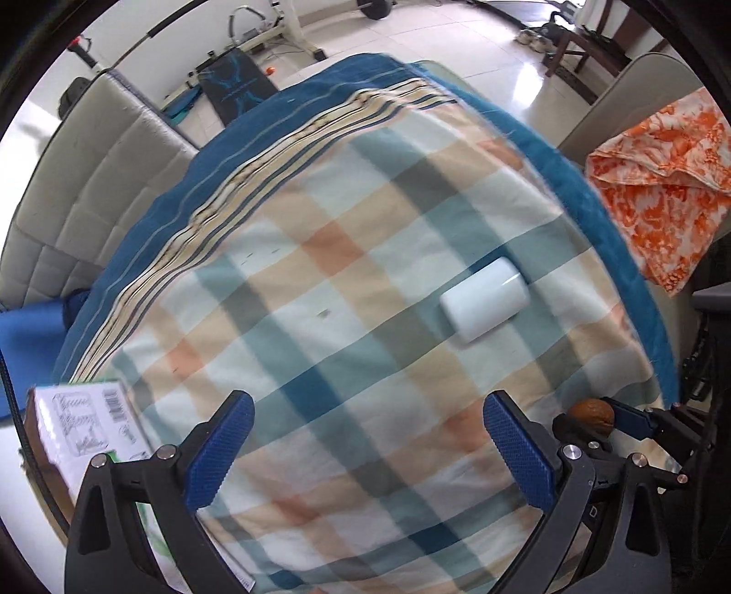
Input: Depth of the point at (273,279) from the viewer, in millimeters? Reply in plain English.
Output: In camera coordinates, the point at (273,279) has a depth of 176 millimetres.
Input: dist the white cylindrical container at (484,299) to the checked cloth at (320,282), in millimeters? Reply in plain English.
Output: The 3D distance between the white cylindrical container at (484,299) and the checked cloth at (320,282) comes to 98 millimetres.
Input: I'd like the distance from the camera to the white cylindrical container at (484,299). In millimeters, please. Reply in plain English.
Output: The distance from the camera to the white cylindrical container at (484,299) is 139 millimetres.
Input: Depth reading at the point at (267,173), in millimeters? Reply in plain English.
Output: From where the picture was taken, the point at (267,173) is about 169 millimetres away.
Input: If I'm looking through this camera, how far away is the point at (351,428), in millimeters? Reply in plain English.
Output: The point at (351,428) lies at roughly 166 millimetres from the camera.
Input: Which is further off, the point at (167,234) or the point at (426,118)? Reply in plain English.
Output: Between the point at (167,234) and the point at (426,118), the more distant from the lens is the point at (167,234).
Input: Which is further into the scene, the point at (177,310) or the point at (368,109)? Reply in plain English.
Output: Comparing the point at (177,310) with the point at (368,109), the object at greater depth is the point at (177,310).
